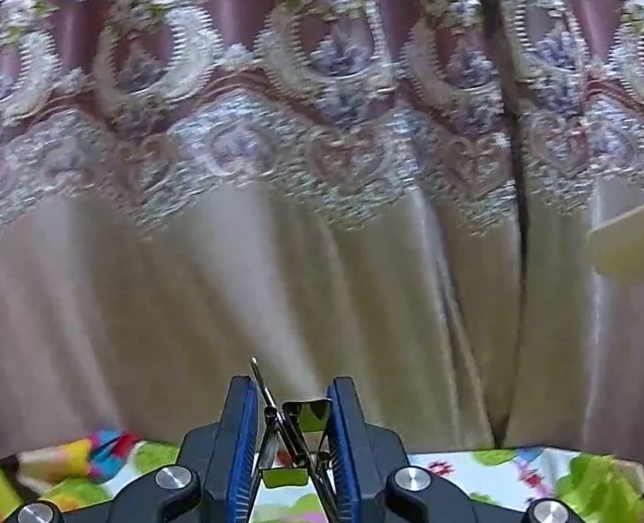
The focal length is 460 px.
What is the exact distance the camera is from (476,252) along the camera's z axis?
67.8cm

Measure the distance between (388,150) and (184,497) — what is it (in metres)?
0.609

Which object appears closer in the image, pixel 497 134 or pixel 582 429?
pixel 497 134

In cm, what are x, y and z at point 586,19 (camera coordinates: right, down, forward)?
(48.2, -43.1, 64.3)

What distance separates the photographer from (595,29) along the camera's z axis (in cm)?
64.2

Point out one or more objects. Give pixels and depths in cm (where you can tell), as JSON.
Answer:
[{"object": "pink curtain", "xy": [296, 111], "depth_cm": 64.2}, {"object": "small binder clip", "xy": [296, 440]}]

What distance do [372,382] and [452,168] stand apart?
0.357 metres

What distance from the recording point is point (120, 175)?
2.082ft

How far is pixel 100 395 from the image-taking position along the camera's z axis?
0.701 m

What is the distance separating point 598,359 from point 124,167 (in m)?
0.836

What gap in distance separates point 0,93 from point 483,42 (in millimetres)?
741

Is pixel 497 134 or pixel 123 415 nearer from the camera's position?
pixel 497 134

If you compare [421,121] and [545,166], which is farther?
[421,121]

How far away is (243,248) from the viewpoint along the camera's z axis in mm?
660

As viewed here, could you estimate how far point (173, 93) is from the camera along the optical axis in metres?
0.601

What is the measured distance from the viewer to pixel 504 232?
658 mm

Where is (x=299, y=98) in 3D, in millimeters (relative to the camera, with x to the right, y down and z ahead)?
(-30, -235, 637)

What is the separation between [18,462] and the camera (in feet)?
1.491
